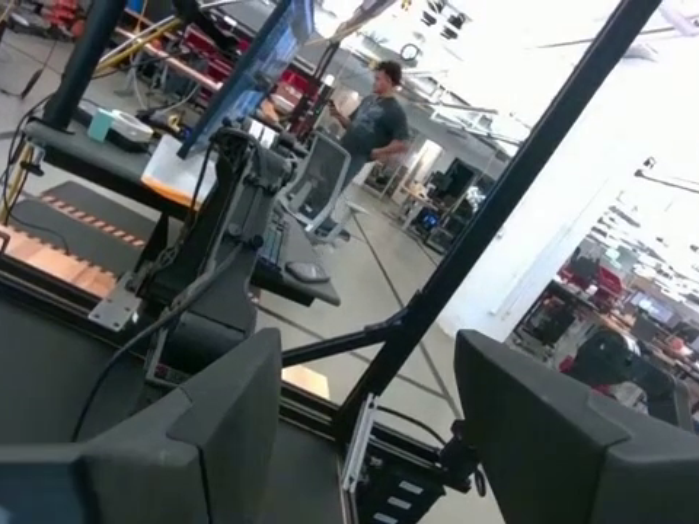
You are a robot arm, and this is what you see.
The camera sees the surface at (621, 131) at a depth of 13ft.
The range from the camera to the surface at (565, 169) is 13ft.
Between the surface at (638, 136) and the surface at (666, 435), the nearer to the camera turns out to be the surface at (666, 435).
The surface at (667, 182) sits 15ft from the camera.
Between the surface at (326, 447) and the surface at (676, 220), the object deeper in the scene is the surface at (676, 220).
